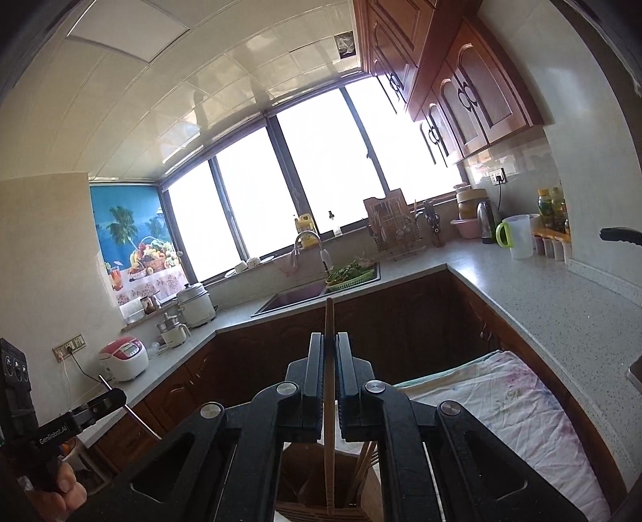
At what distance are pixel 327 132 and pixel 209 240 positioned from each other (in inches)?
56.60

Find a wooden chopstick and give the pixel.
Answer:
[329,317]

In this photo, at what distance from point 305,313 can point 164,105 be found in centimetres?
160.9

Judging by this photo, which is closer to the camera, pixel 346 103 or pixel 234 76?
pixel 234 76

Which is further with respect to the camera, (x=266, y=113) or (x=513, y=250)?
(x=266, y=113)

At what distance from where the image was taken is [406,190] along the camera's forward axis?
1.728 metres

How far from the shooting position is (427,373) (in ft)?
4.146

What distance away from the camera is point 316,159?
181.8cm

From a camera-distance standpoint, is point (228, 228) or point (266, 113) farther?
point (228, 228)

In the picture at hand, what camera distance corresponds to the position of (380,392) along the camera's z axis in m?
0.074

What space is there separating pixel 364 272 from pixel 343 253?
1.158 feet

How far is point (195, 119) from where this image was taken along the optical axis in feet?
4.690

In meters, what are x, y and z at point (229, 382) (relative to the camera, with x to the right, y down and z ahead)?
(-0.629, 0.690, 1.415)

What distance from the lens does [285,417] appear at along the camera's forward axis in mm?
70

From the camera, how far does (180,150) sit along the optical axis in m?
1.779

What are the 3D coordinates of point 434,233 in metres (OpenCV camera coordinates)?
(0.671, -0.262, 1.418)

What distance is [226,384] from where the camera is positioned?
4.555 ft

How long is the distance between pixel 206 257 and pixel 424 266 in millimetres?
1946
